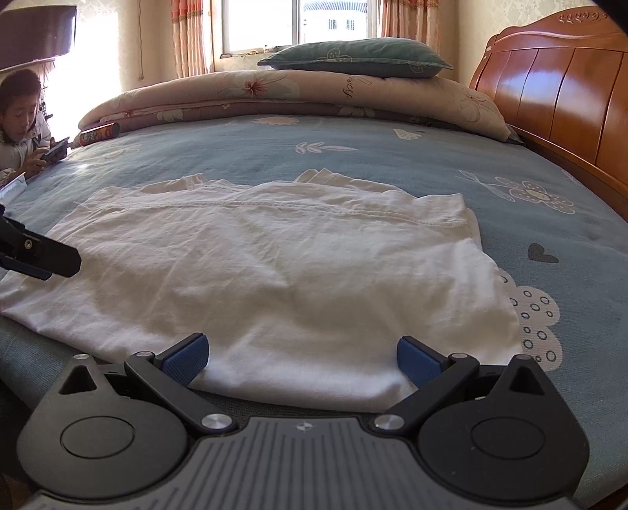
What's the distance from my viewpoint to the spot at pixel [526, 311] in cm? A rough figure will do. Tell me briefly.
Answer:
It's about 17 cm away.
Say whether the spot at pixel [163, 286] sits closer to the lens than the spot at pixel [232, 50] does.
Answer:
Yep.
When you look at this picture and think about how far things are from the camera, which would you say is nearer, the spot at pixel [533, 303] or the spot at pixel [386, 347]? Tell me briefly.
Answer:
the spot at pixel [386, 347]
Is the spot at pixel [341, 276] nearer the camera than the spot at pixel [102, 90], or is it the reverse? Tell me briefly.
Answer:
The closer one is the spot at pixel [341, 276].
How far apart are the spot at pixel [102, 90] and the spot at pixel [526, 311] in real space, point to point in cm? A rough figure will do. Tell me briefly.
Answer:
Roughly 264 cm.
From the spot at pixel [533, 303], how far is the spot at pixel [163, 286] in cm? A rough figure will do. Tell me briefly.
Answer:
My estimate is 27 cm.
